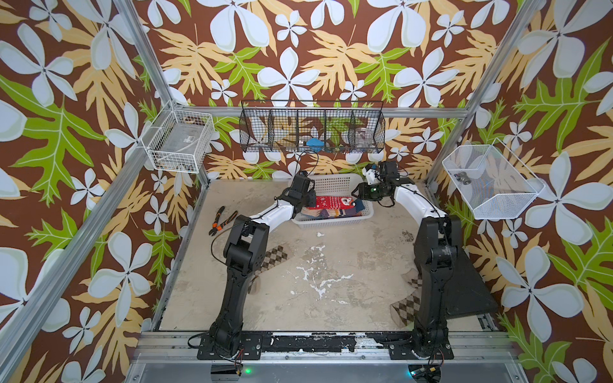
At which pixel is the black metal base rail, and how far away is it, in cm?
(252, 347), 75.1 cm
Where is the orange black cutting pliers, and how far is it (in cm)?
(234, 214), 107.4 cm
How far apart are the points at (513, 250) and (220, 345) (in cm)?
94.4
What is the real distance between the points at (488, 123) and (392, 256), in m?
0.613
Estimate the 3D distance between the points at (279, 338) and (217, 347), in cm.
19.5
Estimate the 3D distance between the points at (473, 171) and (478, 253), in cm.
32.0
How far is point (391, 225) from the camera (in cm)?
106.3
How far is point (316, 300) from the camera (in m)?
0.852
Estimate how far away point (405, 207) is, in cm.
71.0
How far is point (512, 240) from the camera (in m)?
0.753
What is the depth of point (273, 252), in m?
0.964
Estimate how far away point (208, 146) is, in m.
1.096
